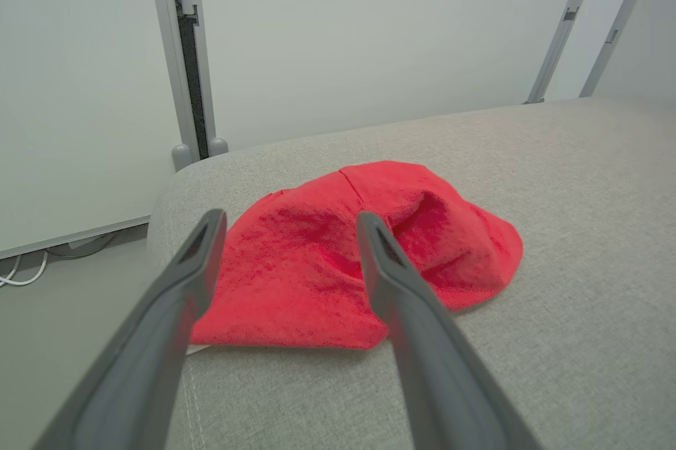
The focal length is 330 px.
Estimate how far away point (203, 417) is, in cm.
19.9
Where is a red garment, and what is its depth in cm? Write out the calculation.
Pixel: (337, 261)
Opposite edges: (316, 178), (376, 345)
Size in pixels = √((376 − 316)² + (345 − 178)²) = 177 px
Real size ≈ 10.9 cm
Depth = focal length × real size / size in pixels = 330 × 10.9 / 177 = 20.3 cm
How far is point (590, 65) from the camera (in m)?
0.93
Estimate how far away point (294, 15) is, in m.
0.65
